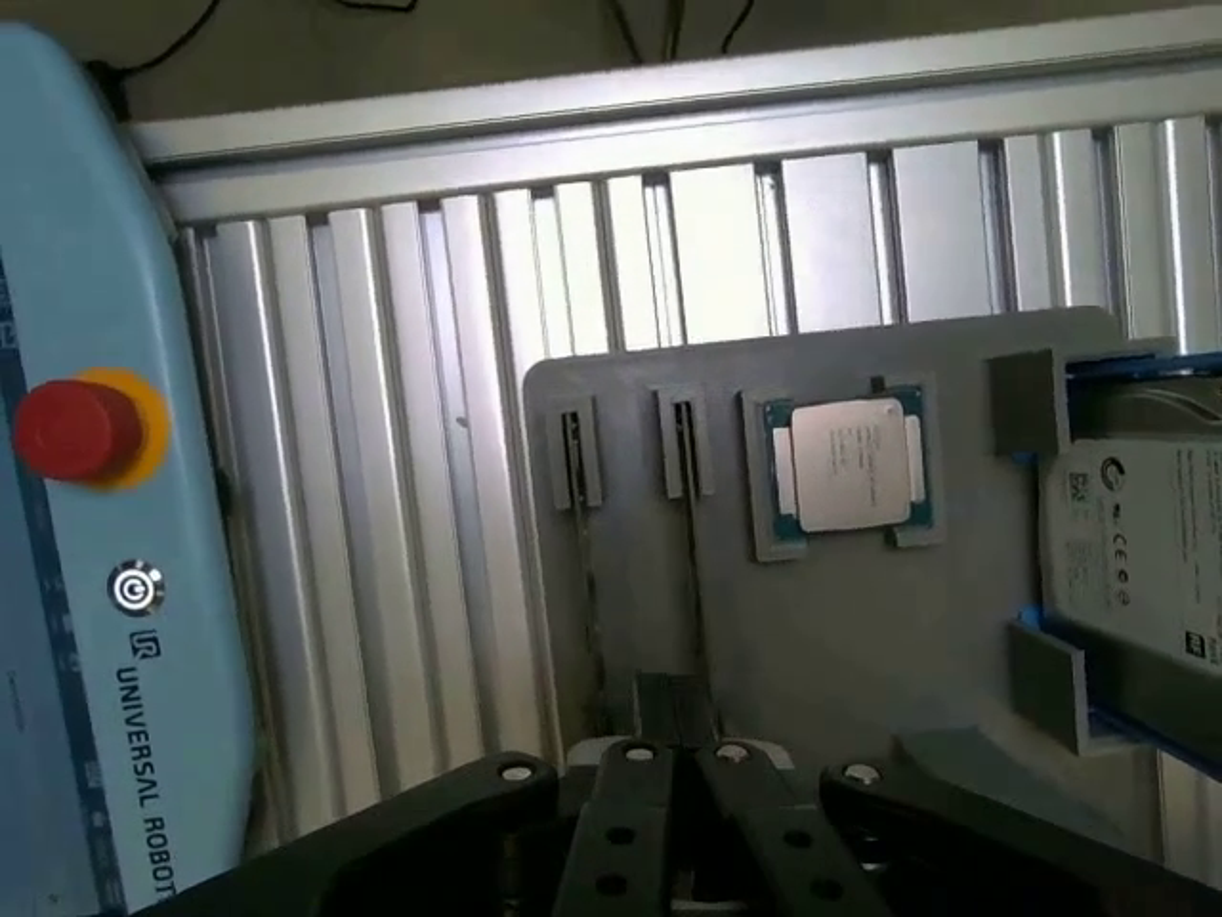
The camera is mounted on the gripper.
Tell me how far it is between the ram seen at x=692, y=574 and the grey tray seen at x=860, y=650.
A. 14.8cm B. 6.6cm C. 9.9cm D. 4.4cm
B.
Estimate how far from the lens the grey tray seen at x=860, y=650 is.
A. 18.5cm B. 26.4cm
B.
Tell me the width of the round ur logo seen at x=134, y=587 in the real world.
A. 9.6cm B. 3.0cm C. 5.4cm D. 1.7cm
D.
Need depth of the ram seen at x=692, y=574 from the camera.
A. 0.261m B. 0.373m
A.
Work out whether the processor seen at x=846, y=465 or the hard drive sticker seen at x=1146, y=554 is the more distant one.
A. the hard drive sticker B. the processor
B.
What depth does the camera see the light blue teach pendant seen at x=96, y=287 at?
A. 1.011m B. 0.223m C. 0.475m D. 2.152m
B.
